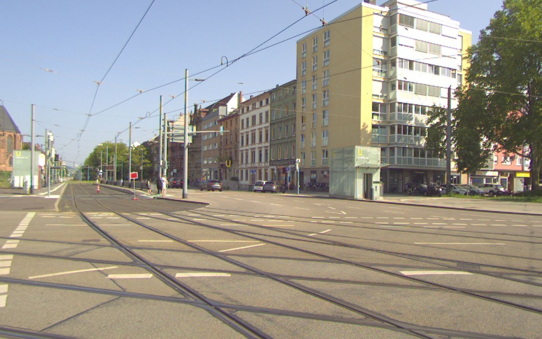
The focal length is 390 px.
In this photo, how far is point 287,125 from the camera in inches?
2570

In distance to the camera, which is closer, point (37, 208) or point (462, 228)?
point (462, 228)

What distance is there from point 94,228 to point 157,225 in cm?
177

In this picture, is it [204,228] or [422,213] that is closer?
[204,228]

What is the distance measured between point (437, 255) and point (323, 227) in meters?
4.41

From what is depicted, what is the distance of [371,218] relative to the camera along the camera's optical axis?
48.9ft

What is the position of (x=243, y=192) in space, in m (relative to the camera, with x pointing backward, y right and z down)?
(-32.66, -2.23, 1.87)

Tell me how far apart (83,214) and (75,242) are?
23.2ft

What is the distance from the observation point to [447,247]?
857 cm

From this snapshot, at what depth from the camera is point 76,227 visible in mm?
11259

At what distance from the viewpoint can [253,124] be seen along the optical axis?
7674 cm

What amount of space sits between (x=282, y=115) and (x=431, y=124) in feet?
88.4

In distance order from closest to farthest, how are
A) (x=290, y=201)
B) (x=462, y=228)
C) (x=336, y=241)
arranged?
(x=336, y=241) → (x=462, y=228) → (x=290, y=201)

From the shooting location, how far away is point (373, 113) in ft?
167

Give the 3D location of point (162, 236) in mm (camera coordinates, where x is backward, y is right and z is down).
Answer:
(-9650, -2657, 1587)

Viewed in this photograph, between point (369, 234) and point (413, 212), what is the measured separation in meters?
7.32

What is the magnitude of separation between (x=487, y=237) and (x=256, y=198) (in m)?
16.6

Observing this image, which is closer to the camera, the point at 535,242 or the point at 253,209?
the point at 535,242

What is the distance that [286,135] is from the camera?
65.4m

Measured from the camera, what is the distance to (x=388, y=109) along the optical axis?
5117 centimetres

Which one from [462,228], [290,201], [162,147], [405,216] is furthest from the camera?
[162,147]

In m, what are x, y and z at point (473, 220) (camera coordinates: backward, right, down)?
(-14.42, 7.35, 1.77)

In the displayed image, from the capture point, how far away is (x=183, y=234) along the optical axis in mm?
10071
